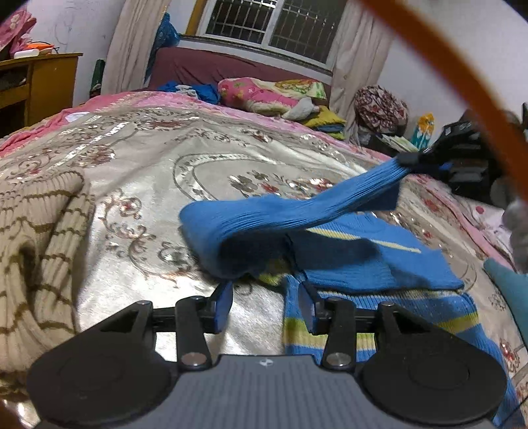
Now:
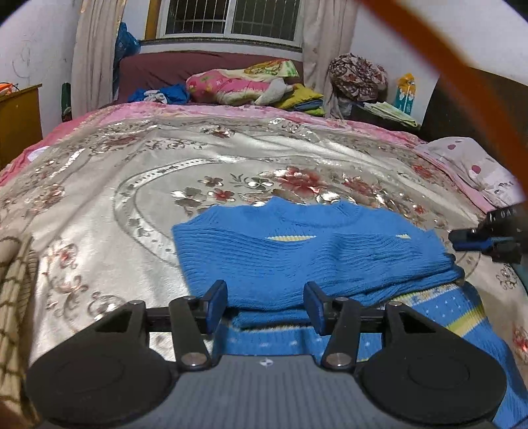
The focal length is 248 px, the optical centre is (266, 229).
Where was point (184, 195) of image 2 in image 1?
[238, 181]
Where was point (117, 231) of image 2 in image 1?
[182, 196]
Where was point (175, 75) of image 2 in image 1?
[208, 75]
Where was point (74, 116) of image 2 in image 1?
[104, 93]
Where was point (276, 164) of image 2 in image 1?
[310, 174]
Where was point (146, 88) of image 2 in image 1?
[177, 82]
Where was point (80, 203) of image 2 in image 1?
[135, 167]
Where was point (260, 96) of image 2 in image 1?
[287, 112]
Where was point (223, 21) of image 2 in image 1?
[261, 32]
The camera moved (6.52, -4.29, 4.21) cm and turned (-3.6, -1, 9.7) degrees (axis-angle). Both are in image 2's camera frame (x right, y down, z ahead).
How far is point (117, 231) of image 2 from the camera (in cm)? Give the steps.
In image 1: (182, 196)
Lens distortion: too large to triangulate
Depth by eye ≈ 24.8 cm
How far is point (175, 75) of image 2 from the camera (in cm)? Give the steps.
In image 1: (208, 75)
Lens distortion: too large to triangulate
Depth by eye ≈ 159.6 cm
